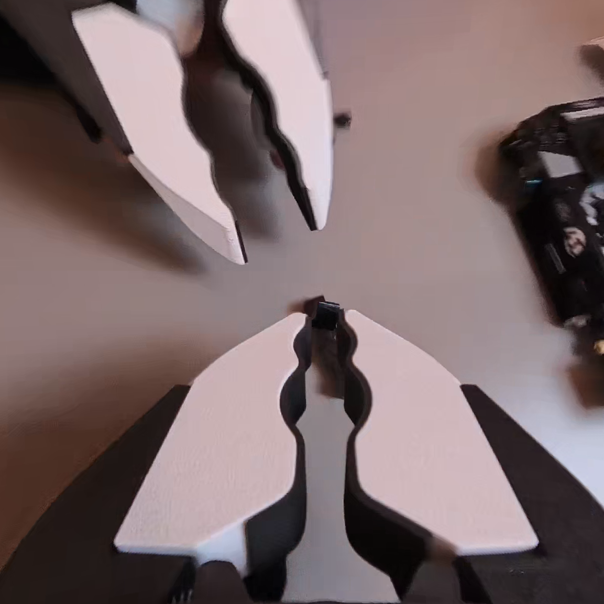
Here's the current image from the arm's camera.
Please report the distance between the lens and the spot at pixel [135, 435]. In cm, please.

8.3 cm

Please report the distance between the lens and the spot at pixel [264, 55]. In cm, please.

16.1 cm

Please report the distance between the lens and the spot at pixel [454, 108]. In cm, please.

24.7 cm

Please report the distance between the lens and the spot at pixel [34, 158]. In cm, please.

23.8 cm

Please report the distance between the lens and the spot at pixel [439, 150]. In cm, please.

23.7 cm

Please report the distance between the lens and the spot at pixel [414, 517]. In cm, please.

6.3 cm

